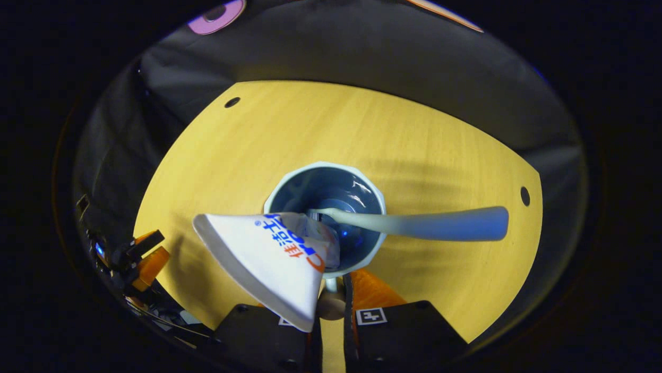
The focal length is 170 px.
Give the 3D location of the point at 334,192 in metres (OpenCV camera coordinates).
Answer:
(0.003, 0.006, 0.142)

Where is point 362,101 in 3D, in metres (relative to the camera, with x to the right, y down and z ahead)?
(0.069, -0.211, 0.327)

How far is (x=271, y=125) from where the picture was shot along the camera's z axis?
0.324 metres

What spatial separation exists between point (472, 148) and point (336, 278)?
36.5cm

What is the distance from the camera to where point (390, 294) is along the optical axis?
2.97 inches

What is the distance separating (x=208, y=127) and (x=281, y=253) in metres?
0.486

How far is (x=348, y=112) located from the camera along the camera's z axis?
12.39 inches

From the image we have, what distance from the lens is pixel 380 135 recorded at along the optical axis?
0.936 ft

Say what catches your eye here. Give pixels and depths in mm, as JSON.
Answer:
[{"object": "toothpaste tube", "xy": [266, 256], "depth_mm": 58}]

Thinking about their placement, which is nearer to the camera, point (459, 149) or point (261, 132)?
point (459, 149)

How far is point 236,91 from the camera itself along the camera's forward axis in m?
0.416

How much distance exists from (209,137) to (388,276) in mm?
501

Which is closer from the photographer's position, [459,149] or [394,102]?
[459,149]

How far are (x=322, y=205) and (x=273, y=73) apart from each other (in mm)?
475

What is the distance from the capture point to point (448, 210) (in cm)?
21.6

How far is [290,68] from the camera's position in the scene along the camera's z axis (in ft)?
1.117

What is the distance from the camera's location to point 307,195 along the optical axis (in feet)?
0.444

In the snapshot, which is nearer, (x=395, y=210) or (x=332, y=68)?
(x=395, y=210)
